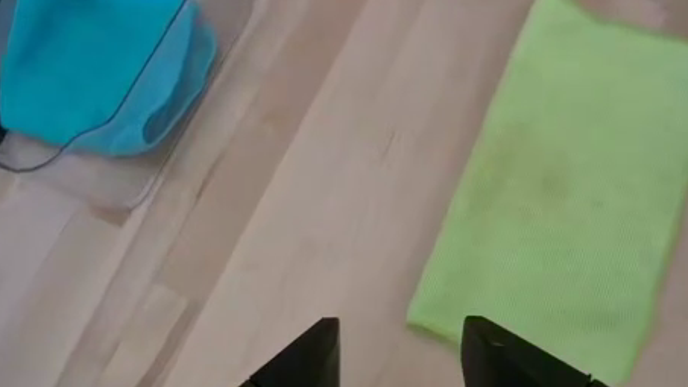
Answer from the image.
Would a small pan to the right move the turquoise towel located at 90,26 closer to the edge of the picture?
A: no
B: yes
B: yes

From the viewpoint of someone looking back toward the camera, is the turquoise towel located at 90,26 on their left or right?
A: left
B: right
B: right

